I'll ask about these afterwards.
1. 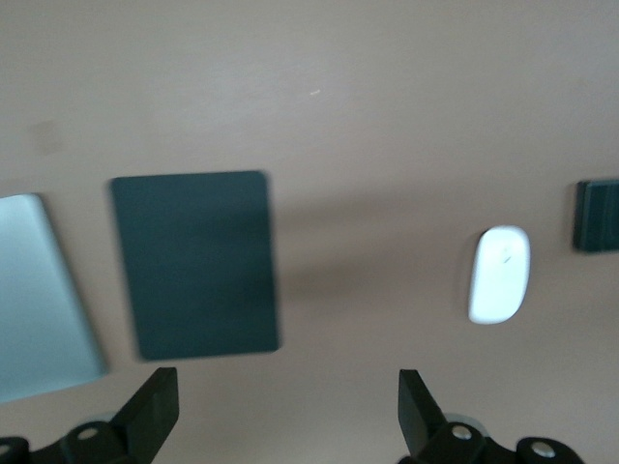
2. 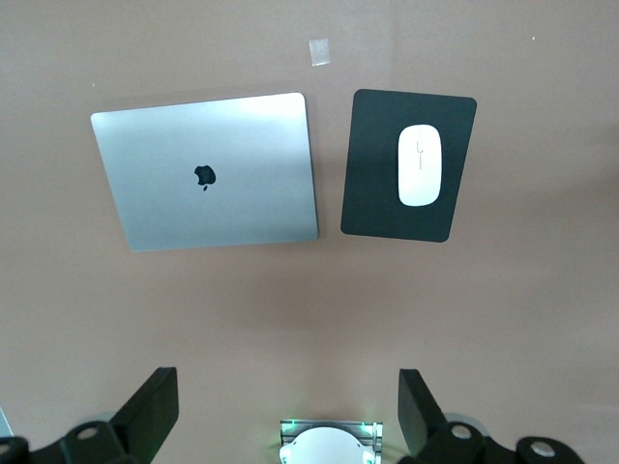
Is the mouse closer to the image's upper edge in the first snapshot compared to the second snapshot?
no
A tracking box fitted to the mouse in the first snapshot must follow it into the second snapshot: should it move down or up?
up
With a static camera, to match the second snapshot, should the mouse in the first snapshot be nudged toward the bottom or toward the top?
toward the top
